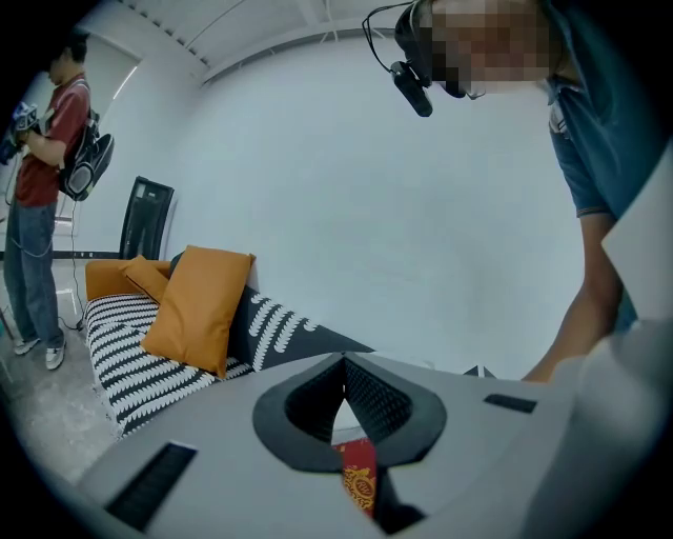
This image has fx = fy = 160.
### Next: pixel (384, 153) or pixel (446, 182), which is closer to the camera?
pixel (446, 182)

### ok so pixel (444, 263) and pixel (323, 126), which one is further away from the camera in this shot
pixel (323, 126)

### Pixel (359, 400) or pixel (447, 232), which one's closer?
pixel (359, 400)

### Compute the norm of the vector from pixel (323, 126) to pixel (384, 153). (Unit: cm) Leave out the unit.
35.2

### In this photo, does pixel (359, 262) lie less than 30 centimeters from the point the shot was taken from? (Y/N)
N

### How far apart are pixel (359, 400) and pixel (447, 232) in real space, point to point in cm? Leave out the unit.
54.7

### Give the 3D distance separating pixel (446, 182) and pixel (444, 263). (Unit: cm) Leave out the unit.
28.3

